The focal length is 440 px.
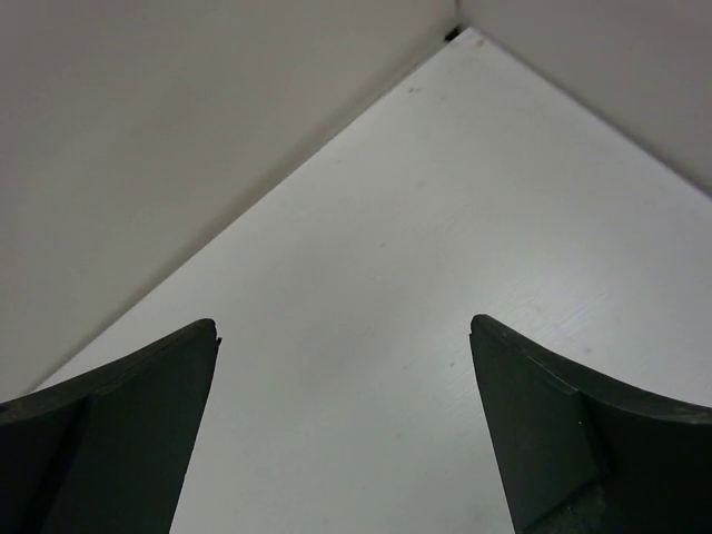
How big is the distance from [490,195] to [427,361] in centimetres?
19.1

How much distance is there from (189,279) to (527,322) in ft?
1.381

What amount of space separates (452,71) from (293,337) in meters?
0.380

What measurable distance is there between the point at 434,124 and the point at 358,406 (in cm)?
34.0

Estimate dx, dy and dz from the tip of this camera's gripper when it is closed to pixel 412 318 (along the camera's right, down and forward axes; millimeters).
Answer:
(62, 32, 313)

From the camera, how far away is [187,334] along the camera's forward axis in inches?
4.97

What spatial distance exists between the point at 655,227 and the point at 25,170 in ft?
1.935

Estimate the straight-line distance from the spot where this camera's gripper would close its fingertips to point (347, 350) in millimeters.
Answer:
333

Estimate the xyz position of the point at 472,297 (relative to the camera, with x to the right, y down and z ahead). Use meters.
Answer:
(0.116, 0.028, 0.448)

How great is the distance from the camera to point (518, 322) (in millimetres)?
424

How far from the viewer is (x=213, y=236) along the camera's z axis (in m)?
0.594

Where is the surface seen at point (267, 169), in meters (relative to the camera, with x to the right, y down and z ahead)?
(-0.117, -0.130, 0.566)

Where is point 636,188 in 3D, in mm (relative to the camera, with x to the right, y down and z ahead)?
(274, -80, 428)

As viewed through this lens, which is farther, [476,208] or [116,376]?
[476,208]

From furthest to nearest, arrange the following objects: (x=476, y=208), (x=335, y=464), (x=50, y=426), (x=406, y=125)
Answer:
(x=406, y=125) > (x=476, y=208) > (x=335, y=464) > (x=50, y=426)

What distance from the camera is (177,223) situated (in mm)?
547

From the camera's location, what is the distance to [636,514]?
2.53 inches

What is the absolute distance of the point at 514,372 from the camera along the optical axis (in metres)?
0.107

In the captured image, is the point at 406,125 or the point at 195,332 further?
the point at 406,125

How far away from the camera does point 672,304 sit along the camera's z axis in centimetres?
38.4

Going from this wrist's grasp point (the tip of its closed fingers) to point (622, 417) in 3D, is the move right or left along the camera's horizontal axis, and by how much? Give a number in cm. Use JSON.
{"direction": "right", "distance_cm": 4.4}

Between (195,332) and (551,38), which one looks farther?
(551,38)

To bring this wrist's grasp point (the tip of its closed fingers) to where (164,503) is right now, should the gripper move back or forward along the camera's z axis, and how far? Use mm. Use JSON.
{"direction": "back", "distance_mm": 41}

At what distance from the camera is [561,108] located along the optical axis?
1.583 feet

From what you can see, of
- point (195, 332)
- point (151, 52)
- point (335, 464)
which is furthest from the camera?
point (335, 464)

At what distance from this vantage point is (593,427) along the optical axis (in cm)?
7.1
